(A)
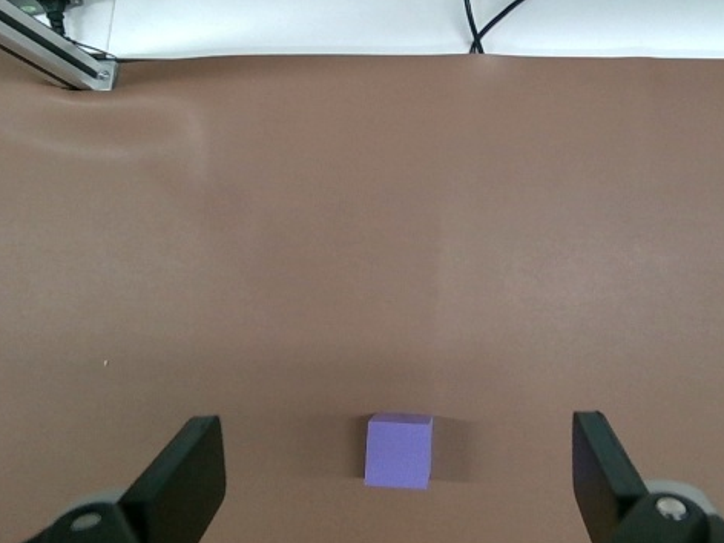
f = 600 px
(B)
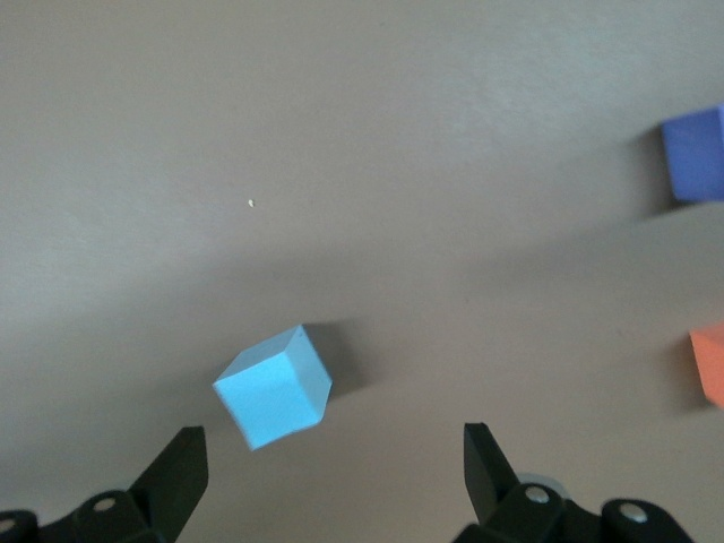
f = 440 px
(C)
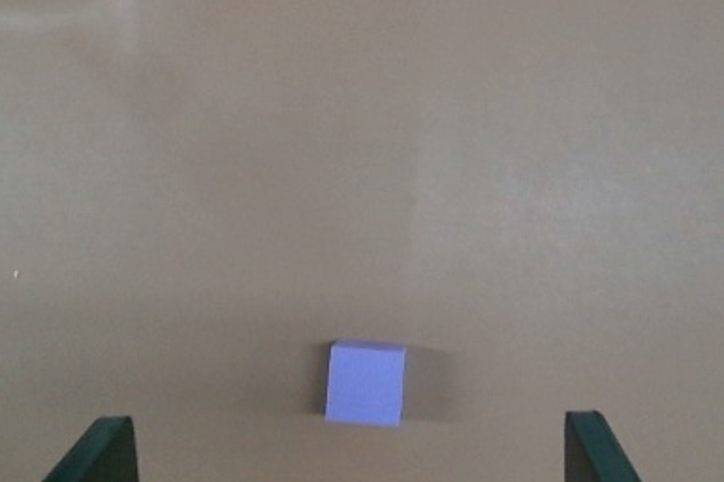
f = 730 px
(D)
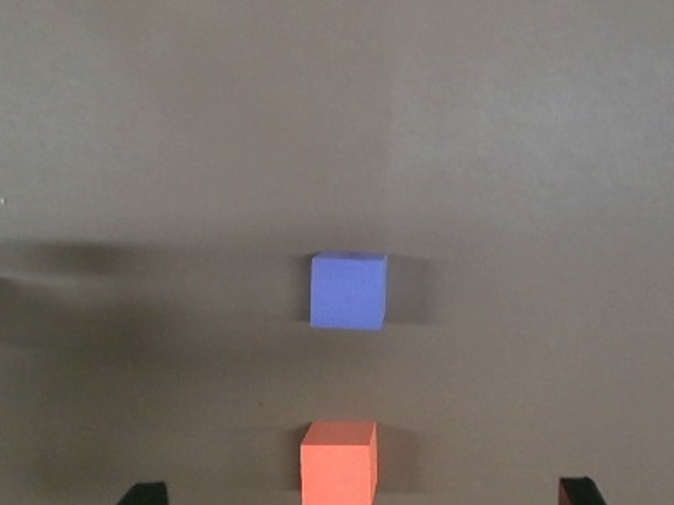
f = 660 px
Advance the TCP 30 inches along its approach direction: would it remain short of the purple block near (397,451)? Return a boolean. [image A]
false
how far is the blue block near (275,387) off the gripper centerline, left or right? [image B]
left by 2.0 inches
